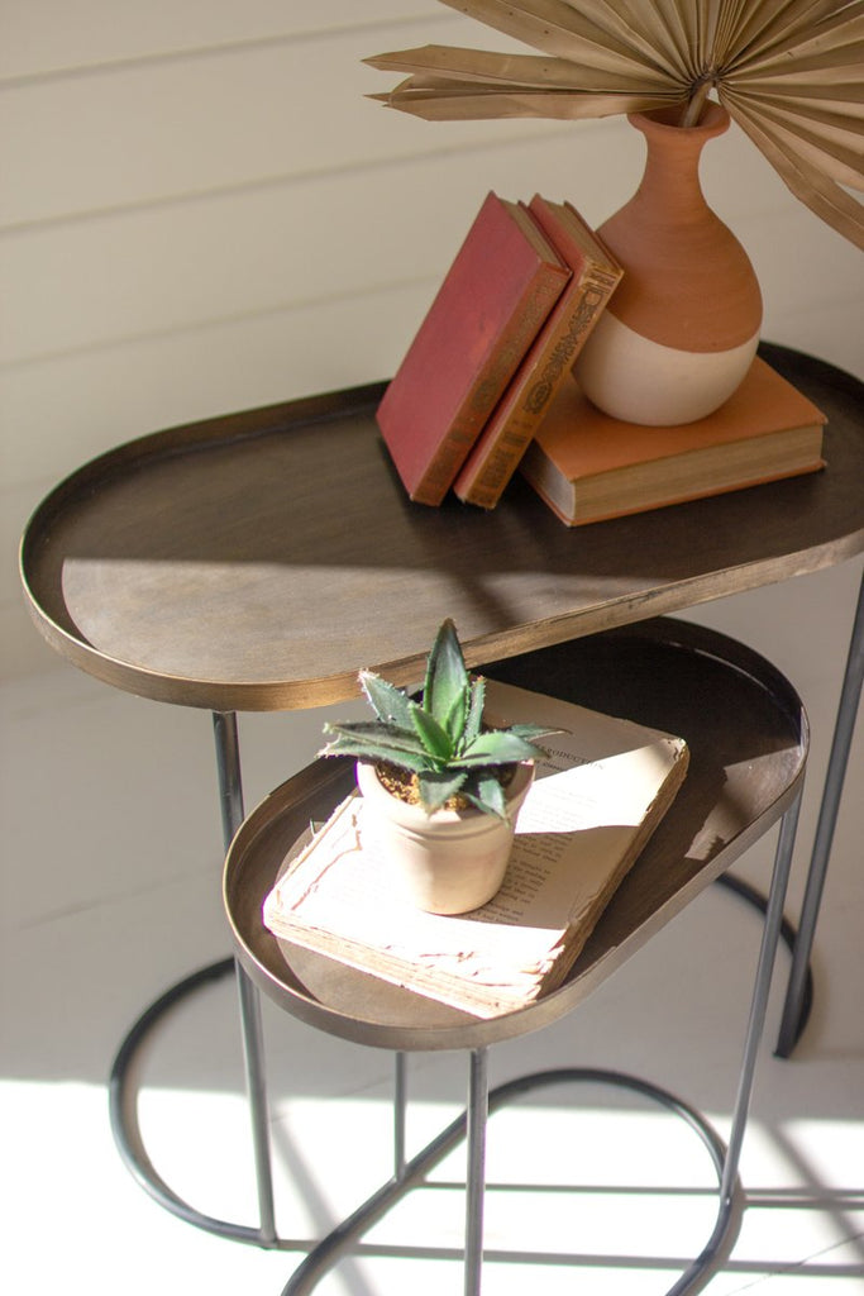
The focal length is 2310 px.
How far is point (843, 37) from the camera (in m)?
1.41
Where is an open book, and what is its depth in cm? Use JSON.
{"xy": [535, 886], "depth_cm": 133.9}
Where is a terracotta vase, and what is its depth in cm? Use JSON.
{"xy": [671, 289], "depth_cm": 148.3}
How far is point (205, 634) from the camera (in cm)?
142.0
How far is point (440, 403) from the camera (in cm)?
151.3
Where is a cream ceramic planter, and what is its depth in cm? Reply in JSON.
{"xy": [440, 846], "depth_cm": 126.8}
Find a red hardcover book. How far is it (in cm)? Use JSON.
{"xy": [468, 346], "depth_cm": 149.2}
